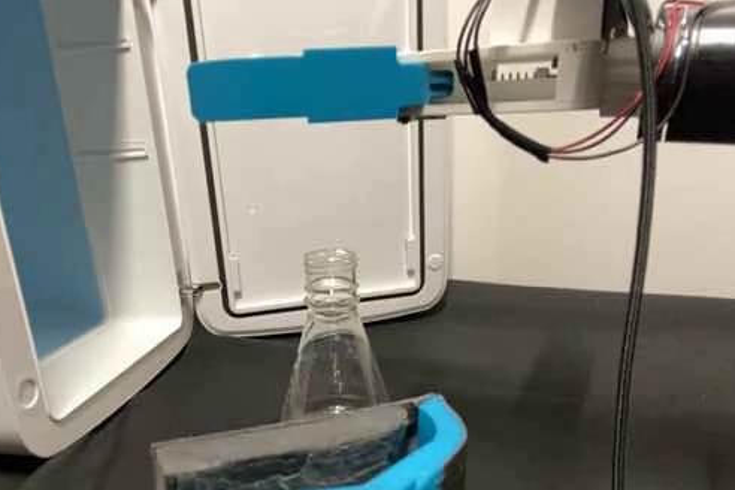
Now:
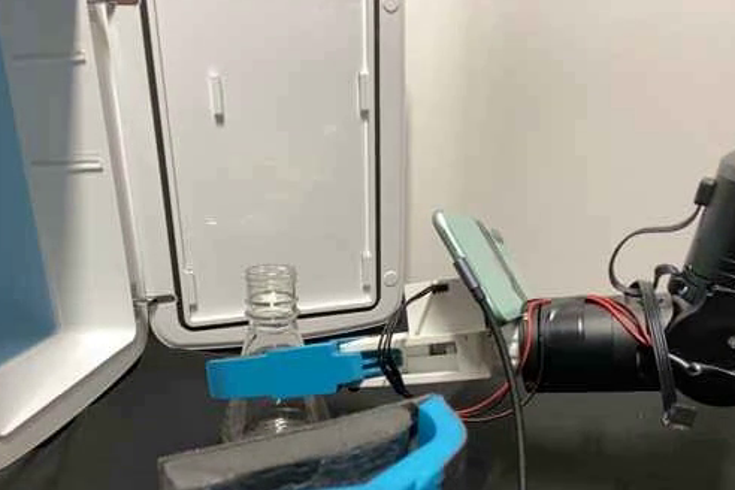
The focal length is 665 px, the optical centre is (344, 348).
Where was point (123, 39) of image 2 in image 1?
[166, 25]
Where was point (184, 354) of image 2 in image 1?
[230, 342]
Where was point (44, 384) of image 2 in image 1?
[95, 371]
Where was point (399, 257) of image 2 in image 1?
[443, 239]
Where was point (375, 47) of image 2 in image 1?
[418, 24]
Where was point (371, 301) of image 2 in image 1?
[415, 285]
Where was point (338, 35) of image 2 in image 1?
[380, 13]
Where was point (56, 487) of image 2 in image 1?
[111, 471]
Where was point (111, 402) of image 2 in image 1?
[160, 389]
